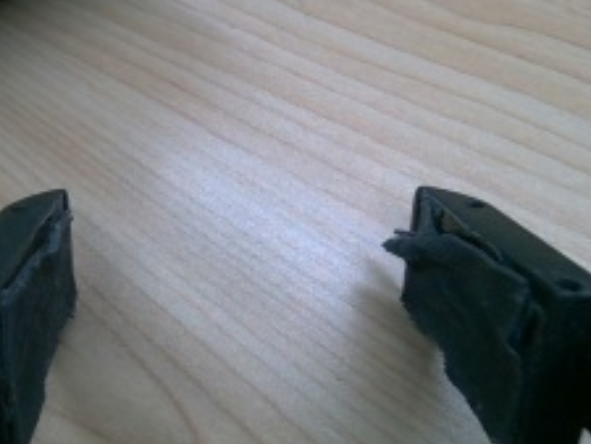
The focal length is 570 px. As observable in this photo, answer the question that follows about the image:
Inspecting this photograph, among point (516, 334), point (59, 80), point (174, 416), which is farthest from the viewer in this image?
point (59, 80)

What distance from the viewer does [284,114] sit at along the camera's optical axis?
12.9 cm

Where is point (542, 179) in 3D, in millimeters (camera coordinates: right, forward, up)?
(51, 132, 9)

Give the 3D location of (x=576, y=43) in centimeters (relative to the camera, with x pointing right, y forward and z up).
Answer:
(6.8, 15.3, 4.5)

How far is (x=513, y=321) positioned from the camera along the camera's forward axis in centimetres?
7.2

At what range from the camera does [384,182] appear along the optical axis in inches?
4.91

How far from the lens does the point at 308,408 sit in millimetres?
101

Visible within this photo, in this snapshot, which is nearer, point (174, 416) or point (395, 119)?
point (174, 416)

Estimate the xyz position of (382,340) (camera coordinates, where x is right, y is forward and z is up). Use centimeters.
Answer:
(1.5, 10.9, -2.1)

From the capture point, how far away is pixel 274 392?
0.332 ft

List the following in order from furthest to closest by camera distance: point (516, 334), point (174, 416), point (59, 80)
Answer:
point (59, 80) > point (174, 416) > point (516, 334)

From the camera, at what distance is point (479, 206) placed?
0.090 metres

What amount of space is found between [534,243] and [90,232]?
76 millimetres

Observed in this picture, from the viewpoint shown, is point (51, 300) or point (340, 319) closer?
point (51, 300)

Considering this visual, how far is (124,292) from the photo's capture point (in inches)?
4.10

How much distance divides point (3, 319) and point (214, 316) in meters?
0.050

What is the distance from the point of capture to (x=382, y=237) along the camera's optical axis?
119 millimetres

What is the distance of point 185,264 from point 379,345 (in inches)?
1.51

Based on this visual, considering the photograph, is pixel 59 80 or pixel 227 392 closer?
pixel 227 392

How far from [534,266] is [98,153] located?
0.085m

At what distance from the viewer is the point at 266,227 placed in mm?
115

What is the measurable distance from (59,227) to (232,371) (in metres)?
0.041
